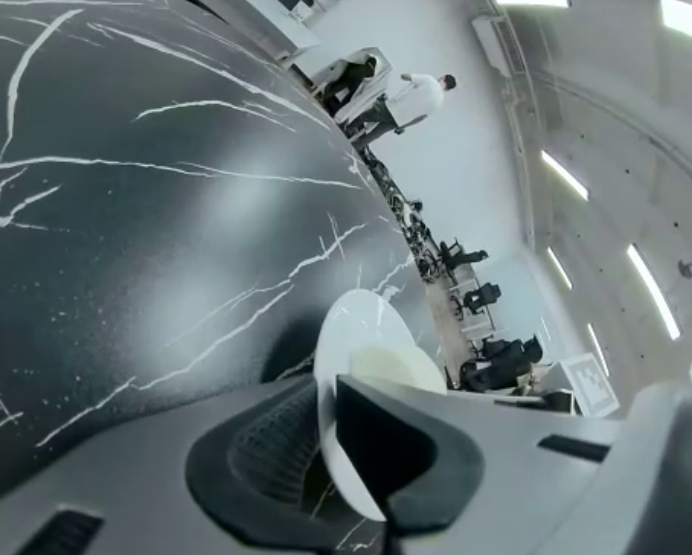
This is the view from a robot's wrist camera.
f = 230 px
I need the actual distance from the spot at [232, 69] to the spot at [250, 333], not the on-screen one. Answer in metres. I get 0.299 metres.
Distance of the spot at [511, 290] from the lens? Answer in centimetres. 521.1 centimetres.
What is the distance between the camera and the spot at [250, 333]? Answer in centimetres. Its depth is about 11.5 centimetres.
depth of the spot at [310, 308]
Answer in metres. I'd say 0.162 metres.
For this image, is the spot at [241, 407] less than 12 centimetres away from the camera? Yes.
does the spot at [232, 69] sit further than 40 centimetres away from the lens No.
